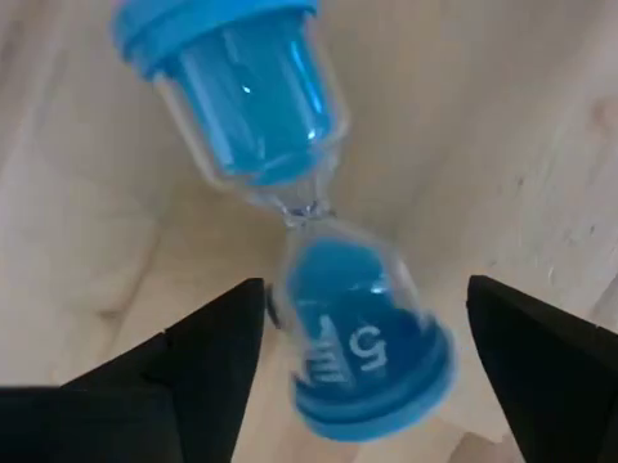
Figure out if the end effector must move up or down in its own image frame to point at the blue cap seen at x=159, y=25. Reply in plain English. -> To point straight at the blue cap seen at x=159, y=25, the robot's hand shifts in its camera picture up.
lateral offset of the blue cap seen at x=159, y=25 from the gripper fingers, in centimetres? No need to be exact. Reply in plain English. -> The off-center distance of the blue cap seen at x=159, y=25 from the gripper centerline is 4 centimetres to the left.
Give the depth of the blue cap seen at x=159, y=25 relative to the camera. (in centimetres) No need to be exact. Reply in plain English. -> The depth of the blue cap seen at x=159, y=25 is 8 centimetres.
